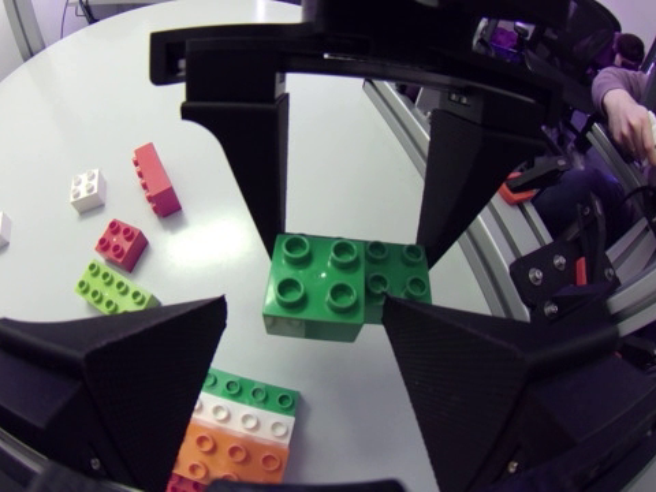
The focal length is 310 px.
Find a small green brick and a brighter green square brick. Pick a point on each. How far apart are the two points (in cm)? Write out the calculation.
Small green brick: at (105, 289), depth ≈ 18.8 cm
Brighter green square brick: at (315, 291), depth ≈ 9.5 cm
Difference across the image ≈ 14.8 cm
Depth difference = 18.8 - 9.5 = 9.3 cm
Distance = √(difference across the image² + depth difference²) = √(14.8² + 9.3²) = 17.5 cm
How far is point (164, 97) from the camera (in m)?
0.337
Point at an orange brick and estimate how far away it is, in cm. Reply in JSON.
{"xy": [217, 455], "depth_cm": 11.1}
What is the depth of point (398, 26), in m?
0.069
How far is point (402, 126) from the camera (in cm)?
30.6
